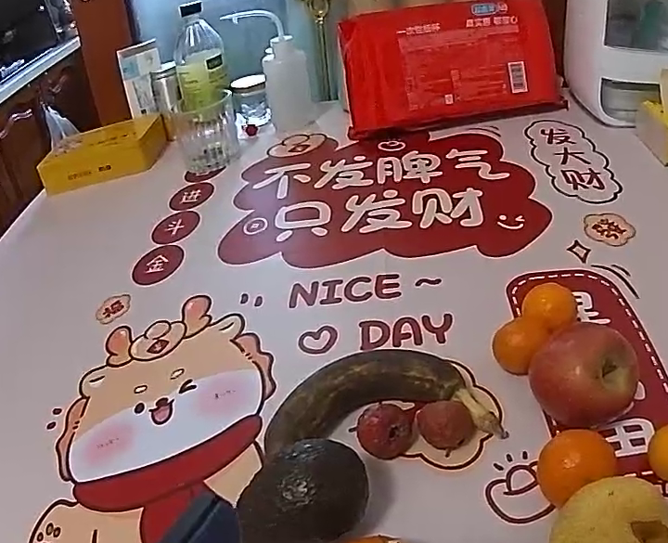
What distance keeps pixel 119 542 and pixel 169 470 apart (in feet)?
0.20

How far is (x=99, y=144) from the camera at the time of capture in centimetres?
75.8

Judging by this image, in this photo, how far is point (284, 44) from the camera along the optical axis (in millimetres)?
725

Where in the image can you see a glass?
[207, 129]

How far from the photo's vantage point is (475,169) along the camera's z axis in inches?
24.15

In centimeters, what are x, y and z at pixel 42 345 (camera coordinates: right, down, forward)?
(-28.1, 5.9, 49.0)

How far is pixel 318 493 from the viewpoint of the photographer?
27.4cm

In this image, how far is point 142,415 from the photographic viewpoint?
0.40 metres

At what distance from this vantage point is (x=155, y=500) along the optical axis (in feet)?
1.10

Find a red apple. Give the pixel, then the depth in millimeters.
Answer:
[584,372], 293 millimeters

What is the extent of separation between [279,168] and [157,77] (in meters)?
0.28

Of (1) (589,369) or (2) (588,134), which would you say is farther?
(2) (588,134)

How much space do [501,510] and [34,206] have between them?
748mm

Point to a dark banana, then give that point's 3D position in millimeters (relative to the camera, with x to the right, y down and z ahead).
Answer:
[374,391], at (25, 75, 354)

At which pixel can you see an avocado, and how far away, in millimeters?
(304, 497), 273 millimeters

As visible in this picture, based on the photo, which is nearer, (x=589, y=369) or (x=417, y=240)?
(x=589, y=369)

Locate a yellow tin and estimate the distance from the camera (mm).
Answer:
[105,161], 753 mm

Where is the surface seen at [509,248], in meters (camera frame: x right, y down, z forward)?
(0.154, -0.022, 0.486)

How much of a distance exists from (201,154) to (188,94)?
0.12m

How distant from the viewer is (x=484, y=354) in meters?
0.39

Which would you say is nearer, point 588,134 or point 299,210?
point 299,210

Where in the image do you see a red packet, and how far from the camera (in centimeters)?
(453, 59), 66.8 centimeters

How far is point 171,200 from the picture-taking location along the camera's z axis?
669 mm
